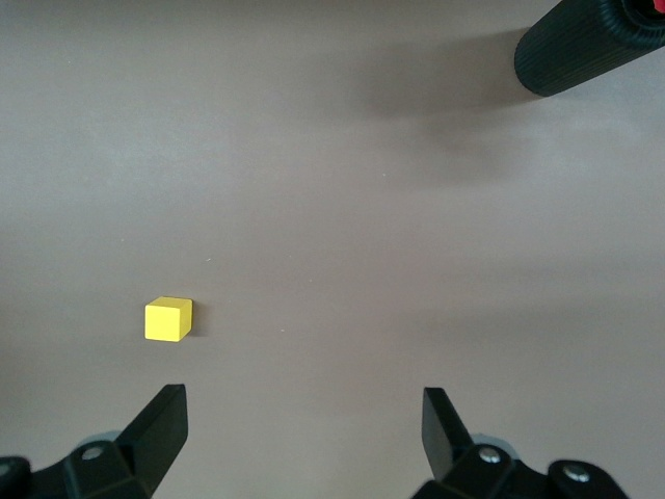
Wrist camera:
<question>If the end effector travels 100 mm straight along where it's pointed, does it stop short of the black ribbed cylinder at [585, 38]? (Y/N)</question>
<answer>Y</answer>
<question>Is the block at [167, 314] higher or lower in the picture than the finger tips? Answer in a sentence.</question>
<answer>The block at [167, 314] is higher in the picture.</answer>
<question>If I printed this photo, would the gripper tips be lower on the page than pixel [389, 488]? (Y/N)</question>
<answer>N.</answer>
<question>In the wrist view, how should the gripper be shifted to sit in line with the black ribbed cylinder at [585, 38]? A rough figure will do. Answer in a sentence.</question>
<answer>The lateral and vertical move bringing the gripper in line with the black ribbed cylinder at [585, 38] is 256 mm to the right and 238 mm up.</answer>
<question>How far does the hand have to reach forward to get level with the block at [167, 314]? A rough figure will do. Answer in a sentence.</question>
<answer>Looking down the gripper's axis, the fingertips are behind the block at [167, 314] by 383 mm.</answer>
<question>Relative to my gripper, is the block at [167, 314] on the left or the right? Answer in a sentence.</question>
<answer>To reach the block at [167, 314], the hand has to go left.</answer>
